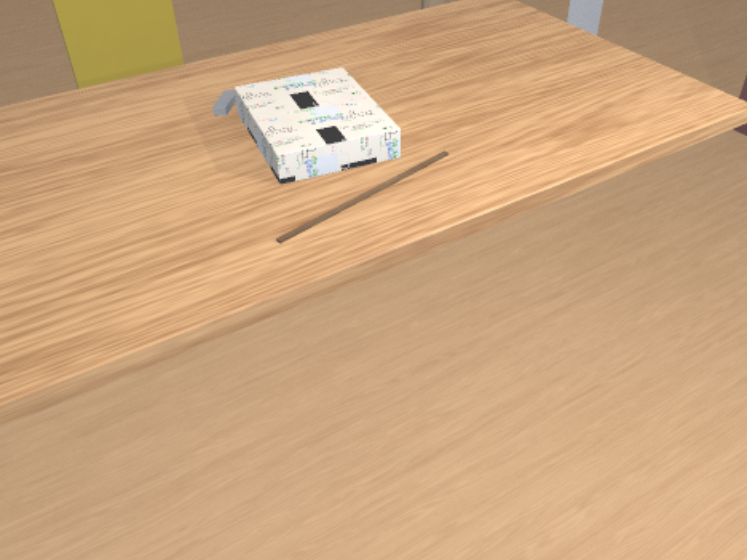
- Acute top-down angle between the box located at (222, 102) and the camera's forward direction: 10 degrees
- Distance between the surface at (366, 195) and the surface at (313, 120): 149 millimetres
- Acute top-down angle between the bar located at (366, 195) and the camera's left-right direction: 43 degrees
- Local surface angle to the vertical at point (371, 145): 0 degrees
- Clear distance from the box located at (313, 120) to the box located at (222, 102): 15 millimetres
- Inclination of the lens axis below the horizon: 40 degrees
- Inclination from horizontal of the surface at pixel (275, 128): 0 degrees
